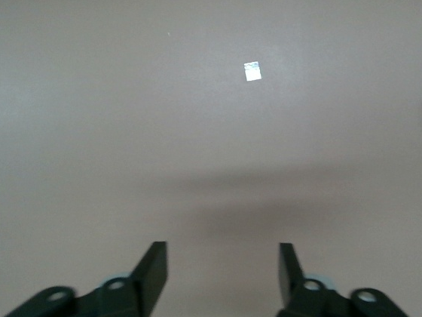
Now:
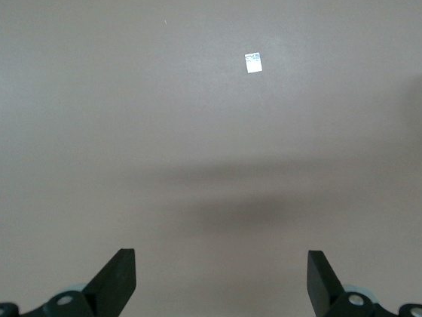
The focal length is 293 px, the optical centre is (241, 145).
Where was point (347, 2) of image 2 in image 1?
[342, 12]
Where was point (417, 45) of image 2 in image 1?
[411, 52]
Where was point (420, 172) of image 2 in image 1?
[418, 176]
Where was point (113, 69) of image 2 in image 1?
[119, 79]
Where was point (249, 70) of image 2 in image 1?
[248, 78]
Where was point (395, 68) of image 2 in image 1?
[390, 74]
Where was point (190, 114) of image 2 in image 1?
[192, 121]
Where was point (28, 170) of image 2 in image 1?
[40, 176]
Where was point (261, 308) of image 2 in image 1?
[262, 310]
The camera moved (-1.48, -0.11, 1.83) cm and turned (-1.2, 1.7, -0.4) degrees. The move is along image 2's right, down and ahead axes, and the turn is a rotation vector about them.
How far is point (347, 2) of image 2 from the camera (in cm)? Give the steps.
In image 1: (342, 12)
Lens distortion: small
With the camera's turn undone = (342, 12) rotated by (1.2, -1.7, 0.4) degrees = (334, 7)
Shift in x = 334 - 347 = -13 px
Pixels from centre = 334 - 241 = 93 px
Depth = (focal length × move right - pixels from centre × move ahead) / shift = (293 × (-1.48) - 93 × 1.83) / (-13) = (-433.64 - 170.19) / (-13) = -603.83 / (-13) = 46.4 cm
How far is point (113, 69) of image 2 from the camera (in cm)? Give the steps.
In image 1: (119, 79)
Lens distortion: small
With the camera's turn undone = (119, 79) rotated by (1.2, -1.7, 0.4) degrees = (109, 71)
Shift in x = 109 - 113 = -4 px, too small to triangulate
Depth by eye ≈ 49.3 cm
